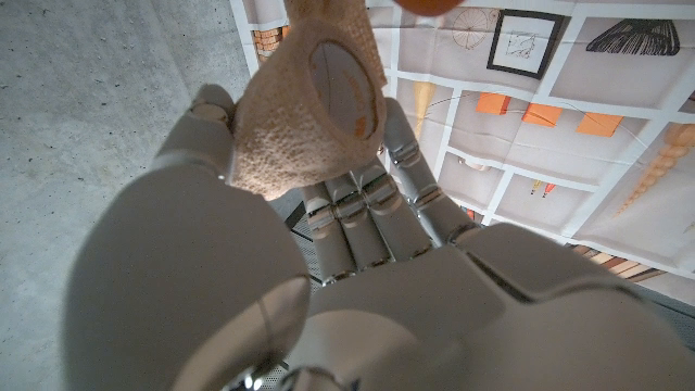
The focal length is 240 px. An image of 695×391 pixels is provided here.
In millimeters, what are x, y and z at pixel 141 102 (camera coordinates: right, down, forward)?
(-566, -256, 682)

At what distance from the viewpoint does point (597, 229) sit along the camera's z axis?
584 mm

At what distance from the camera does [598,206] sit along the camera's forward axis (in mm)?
555

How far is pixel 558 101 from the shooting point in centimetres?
48.8

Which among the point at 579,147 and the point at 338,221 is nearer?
the point at 338,221

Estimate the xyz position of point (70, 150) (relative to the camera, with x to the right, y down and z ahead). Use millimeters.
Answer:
(-656, -113, 583)

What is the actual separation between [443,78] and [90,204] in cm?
95.8

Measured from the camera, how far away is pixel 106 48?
23.00 inches

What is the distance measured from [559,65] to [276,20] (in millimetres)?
704

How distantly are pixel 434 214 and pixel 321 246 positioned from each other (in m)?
0.056

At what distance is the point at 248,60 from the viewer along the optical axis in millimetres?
846

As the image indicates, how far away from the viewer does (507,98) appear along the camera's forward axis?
20.86 inches

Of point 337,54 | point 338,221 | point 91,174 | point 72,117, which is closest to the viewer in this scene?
point 337,54

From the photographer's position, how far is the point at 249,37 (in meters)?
0.791

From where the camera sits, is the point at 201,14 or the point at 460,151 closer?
the point at 460,151

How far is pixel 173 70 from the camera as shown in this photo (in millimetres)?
730

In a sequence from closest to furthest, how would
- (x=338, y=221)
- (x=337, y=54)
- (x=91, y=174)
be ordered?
(x=337, y=54), (x=338, y=221), (x=91, y=174)

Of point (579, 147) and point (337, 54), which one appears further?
point (579, 147)

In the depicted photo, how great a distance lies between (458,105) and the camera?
1.901 ft

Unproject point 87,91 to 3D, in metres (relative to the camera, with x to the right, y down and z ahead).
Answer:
(-0.609, -0.240, 0.577)

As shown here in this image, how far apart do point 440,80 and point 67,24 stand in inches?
32.37

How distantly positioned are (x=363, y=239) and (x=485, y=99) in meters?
0.585

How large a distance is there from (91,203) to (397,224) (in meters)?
0.890
